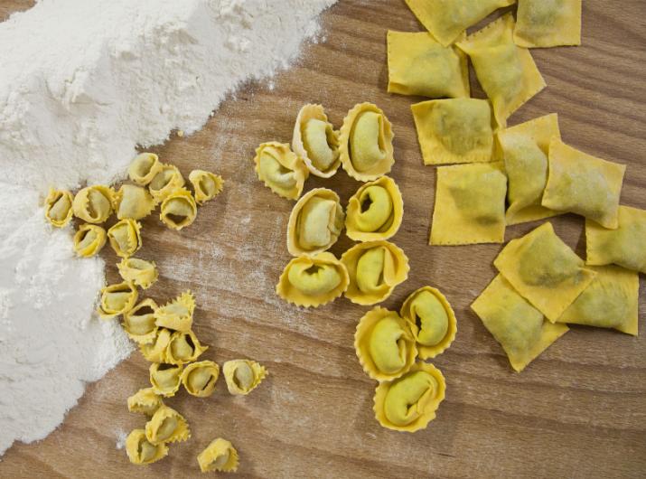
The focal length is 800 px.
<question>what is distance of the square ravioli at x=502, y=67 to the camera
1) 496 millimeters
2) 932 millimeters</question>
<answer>1) 496 millimeters</answer>
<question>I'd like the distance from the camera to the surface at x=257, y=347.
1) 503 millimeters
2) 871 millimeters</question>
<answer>1) 503 millimeters</answer>
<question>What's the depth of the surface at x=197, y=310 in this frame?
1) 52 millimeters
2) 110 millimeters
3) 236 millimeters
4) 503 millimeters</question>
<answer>4) 503 millimeters</answer>
